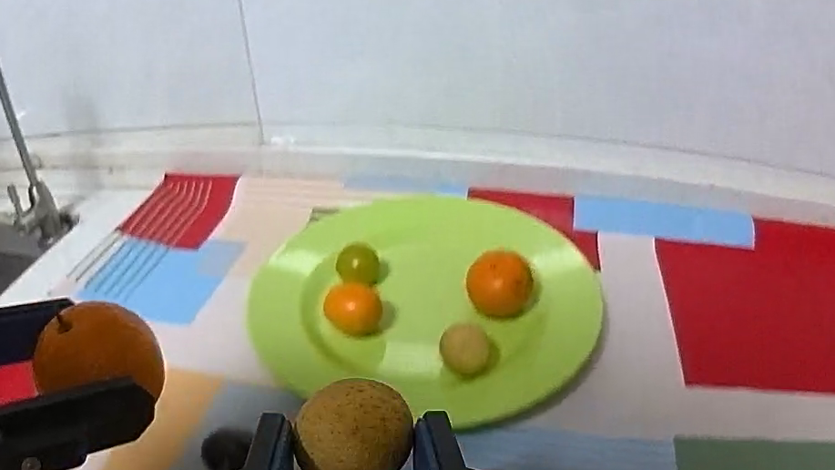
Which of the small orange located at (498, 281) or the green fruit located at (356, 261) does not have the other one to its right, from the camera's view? The small orange.
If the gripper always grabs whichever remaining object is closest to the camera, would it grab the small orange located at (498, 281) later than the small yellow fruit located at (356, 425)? Yes.
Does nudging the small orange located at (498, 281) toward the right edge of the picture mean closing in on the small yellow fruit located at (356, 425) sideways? No.
